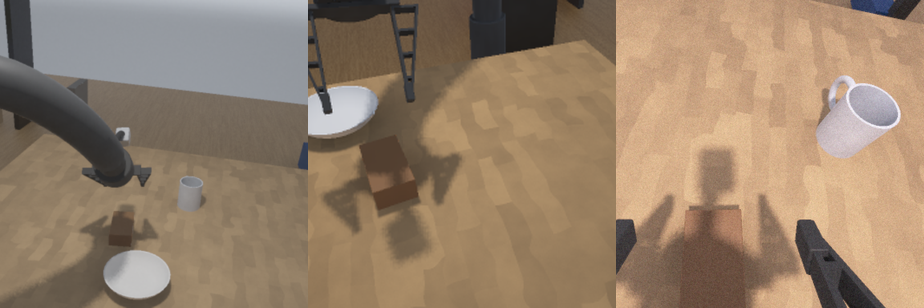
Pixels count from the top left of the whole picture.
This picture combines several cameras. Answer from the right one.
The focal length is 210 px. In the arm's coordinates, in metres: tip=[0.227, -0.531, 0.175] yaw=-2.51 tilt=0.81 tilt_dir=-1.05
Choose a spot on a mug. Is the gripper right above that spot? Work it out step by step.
Mug: pixel (847, 126)
Spot straight below the gripper: (712, 242)
Gap right in the image ≈ 0.148 m
Gap up in the image ≈ 0.124 m
Image right, in the arm's axes = (cos(yaw), sin(yaw)) = (cos(-2.51), sin(-2.51)) = (-0.807, -0.590)
Image up, in the arm's axes = (-sin(yaw), cos(yaw)) = (0.590, -0.807)
Move = gap right × image right + gap up × image up = 0.148 × (-0.807, -0.590) + 0.124 × (0.590, -0.807) = (-0.046, -0.187) m
Goal = tip + move = (0.227, -0.531) + (-0.046, -0.187) = (0.181, -0.718) m
Length of the move = √((-0.046)² + (-0.187)²) = 0.193 m
Lined up (within 0.02 m)? 0.193 ≥ 0.02, so no
